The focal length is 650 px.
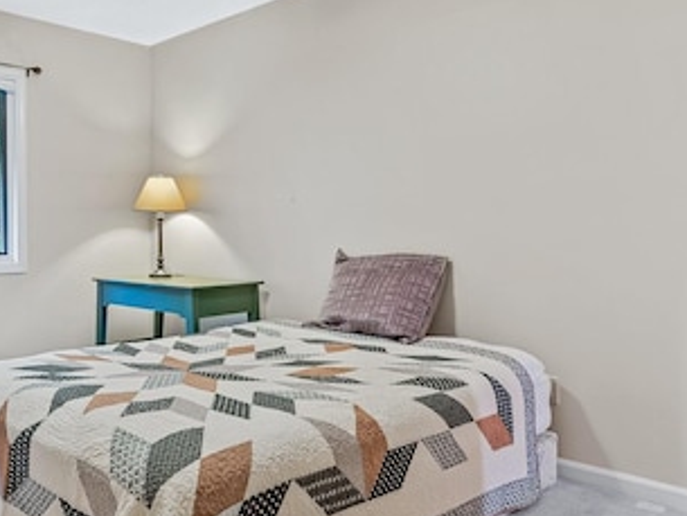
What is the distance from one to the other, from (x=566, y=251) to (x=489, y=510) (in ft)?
3.72

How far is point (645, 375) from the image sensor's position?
2.78 m

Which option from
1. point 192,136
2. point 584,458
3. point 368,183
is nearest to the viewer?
point 584,458

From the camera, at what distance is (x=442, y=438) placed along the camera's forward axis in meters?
2.08

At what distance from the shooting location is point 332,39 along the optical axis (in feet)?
11.8

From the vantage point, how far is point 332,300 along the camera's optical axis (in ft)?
10.7

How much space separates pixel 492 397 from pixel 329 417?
79cm

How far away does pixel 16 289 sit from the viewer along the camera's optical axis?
3.75 meters

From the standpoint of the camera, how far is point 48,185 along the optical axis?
3.91 metres

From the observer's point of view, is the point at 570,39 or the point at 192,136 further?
the point at 192,136

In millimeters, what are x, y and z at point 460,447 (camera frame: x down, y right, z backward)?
(581, 334, -2155)

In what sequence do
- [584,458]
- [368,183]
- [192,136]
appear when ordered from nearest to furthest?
[584,458] → [368,183] → [192,136]

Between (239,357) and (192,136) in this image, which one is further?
(192,136)

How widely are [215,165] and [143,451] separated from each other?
2.96 m

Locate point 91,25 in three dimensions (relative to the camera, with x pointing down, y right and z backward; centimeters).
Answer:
(-153, -166, -401)

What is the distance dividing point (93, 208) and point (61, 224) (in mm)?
269

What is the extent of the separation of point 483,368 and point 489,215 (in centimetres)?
85

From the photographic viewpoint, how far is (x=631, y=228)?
2.79 metres

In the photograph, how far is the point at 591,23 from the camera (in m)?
2.86

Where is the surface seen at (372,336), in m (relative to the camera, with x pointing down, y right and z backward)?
(0.35, 0.10, -3.03)

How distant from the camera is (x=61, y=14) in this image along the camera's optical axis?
3763 mm

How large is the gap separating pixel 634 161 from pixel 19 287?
3291mm

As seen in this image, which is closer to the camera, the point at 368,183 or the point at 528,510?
the point at 528,510
